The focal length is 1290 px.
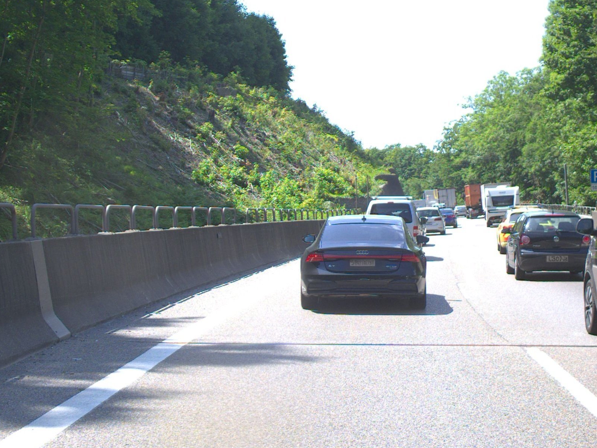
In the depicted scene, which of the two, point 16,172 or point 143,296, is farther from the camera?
point 16,172

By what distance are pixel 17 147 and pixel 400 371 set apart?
49.4m

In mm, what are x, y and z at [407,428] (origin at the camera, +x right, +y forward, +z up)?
(766, 9028, -1424)

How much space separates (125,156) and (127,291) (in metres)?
47.7

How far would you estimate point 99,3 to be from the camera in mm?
59929

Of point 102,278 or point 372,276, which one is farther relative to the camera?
point 372,276

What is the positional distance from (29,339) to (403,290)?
648 centimetres

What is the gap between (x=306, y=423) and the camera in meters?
9.15

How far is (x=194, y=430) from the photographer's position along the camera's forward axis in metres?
8.84

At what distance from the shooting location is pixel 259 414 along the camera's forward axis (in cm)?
957

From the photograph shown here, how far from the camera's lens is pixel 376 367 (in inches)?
487

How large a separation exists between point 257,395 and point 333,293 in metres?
7.57

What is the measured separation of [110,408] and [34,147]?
163 feet

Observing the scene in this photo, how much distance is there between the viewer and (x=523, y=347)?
14.0 m

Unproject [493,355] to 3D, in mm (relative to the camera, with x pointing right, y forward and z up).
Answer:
(2012, 13255, -1349)

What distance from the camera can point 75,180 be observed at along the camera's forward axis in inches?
2356

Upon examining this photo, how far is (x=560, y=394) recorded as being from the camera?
420 inches

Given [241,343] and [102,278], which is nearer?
[241,343]

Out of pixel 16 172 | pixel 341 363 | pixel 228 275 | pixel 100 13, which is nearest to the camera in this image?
pixel 341 363

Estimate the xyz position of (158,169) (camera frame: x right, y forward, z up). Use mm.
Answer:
(-7408, 67912, 2882)

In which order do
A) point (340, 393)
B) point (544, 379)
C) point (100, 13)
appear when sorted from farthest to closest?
point (100, 13) → point (544, 379) → point (340, 393)

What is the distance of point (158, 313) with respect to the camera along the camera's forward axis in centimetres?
1832

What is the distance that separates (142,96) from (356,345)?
6595 centimetres
